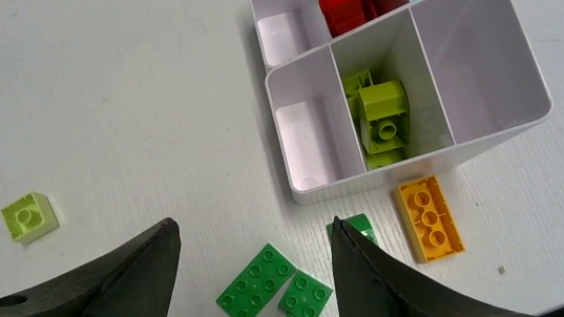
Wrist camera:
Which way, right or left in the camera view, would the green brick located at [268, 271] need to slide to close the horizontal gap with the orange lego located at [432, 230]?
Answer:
right
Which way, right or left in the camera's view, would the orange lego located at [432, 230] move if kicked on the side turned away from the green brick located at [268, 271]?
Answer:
left
